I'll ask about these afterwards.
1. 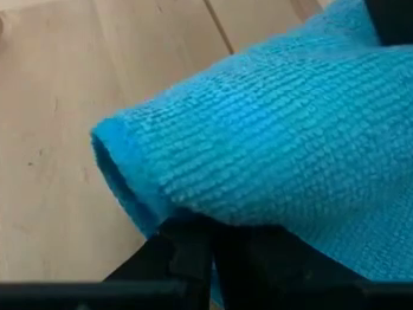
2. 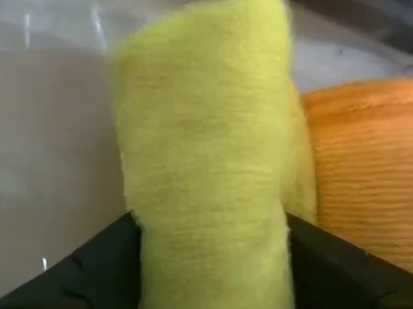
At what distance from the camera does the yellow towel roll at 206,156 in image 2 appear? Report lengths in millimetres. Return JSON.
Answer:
{"estimate_mm": 85}
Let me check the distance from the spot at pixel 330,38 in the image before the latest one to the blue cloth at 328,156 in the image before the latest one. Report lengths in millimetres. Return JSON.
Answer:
{"estimate_mm": 36}
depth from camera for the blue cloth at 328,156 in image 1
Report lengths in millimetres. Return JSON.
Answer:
{"estimate_mm": 78}
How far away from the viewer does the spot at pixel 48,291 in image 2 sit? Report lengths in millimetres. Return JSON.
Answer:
{"estimate_mm": 58}
